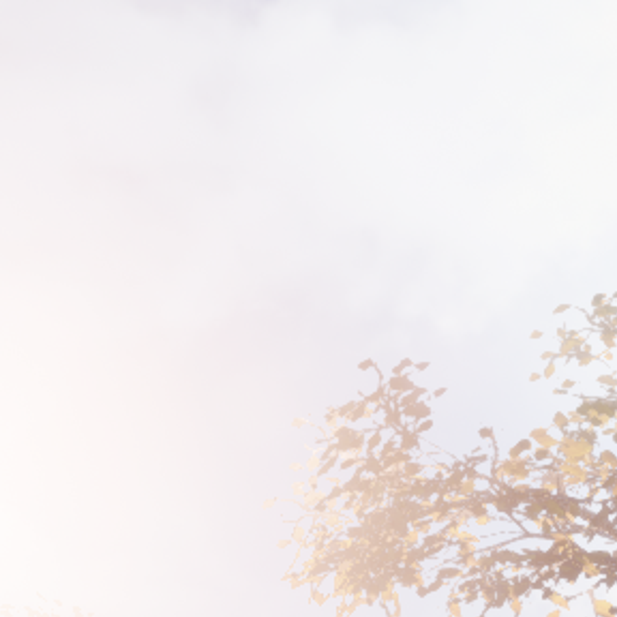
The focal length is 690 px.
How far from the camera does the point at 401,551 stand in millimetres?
32277

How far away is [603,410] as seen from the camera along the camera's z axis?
22.0 meters

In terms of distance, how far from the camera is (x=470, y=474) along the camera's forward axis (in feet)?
91.0

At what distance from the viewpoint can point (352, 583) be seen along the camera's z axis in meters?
33.3
